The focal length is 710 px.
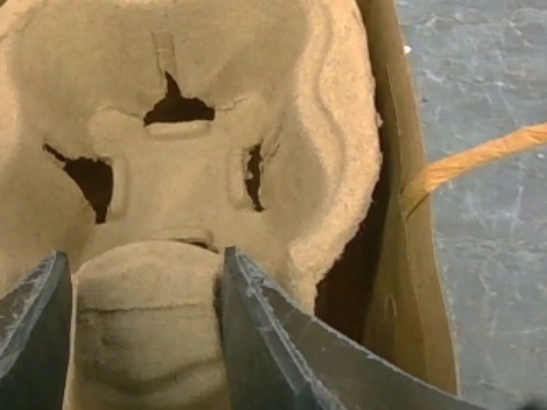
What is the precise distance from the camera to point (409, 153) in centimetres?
17.0

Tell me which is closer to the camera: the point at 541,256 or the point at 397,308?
the point at 397,308

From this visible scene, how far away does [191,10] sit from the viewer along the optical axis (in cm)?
19.3

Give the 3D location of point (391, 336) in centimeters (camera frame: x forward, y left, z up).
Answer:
(17.3, -2.7, -3.1)

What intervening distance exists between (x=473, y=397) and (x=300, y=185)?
0.287 metres

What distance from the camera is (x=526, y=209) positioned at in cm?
46.9

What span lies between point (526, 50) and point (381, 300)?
0.393 m

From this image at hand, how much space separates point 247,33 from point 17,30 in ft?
0.203

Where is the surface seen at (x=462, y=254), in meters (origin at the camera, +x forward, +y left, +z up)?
(0.453, -0.111, -0.029)

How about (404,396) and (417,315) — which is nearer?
(404,396)

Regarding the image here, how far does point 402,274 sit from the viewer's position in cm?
16.6

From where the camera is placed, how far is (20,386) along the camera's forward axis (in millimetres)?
88

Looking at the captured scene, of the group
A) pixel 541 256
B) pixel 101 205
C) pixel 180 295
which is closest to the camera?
pixel 180 295

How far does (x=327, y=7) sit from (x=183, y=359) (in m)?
0.093

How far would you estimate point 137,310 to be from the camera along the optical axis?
5.93 inches

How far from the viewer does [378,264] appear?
0.180 m

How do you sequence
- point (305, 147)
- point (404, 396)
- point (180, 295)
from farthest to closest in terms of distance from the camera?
point (305, 147), point (180, 295), point (404, 396)

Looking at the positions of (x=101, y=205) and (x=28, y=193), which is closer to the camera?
(x=28, y=193)

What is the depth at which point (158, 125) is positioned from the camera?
0.205 m

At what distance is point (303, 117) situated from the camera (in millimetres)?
172

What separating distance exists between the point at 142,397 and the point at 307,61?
0.290ft

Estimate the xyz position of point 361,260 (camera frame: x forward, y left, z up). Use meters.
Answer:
(0.185, -0.021, -0.014)

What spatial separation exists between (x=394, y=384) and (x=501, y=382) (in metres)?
0.363
